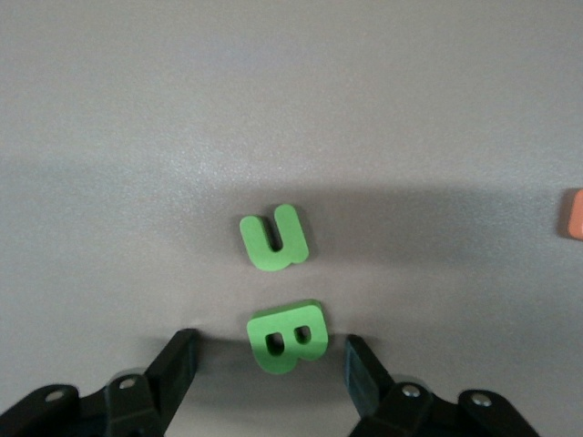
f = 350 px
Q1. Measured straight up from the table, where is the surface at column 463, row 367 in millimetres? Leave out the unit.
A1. 0

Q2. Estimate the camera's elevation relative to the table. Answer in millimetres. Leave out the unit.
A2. 146

